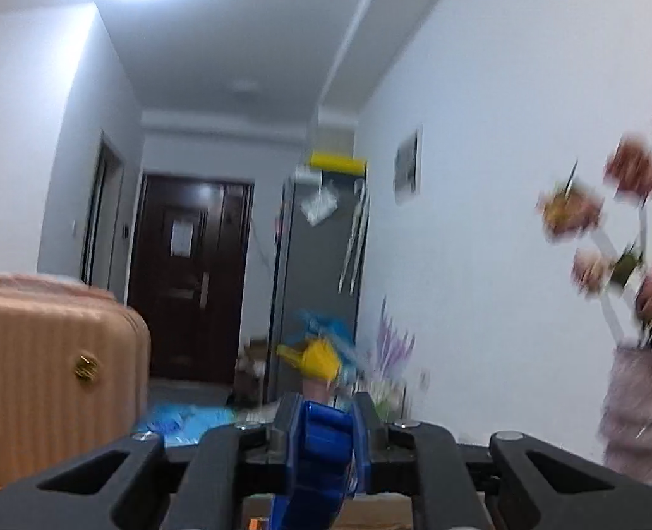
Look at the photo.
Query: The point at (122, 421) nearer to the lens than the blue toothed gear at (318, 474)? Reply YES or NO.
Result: NO
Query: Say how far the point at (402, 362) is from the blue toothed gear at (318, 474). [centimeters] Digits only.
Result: 212.7
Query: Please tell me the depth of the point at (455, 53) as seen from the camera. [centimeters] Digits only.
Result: 187.8
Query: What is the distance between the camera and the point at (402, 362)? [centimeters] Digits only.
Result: 218.0
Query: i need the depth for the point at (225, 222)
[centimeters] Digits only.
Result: 470.1
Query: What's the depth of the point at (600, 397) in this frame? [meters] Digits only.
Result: 0.895
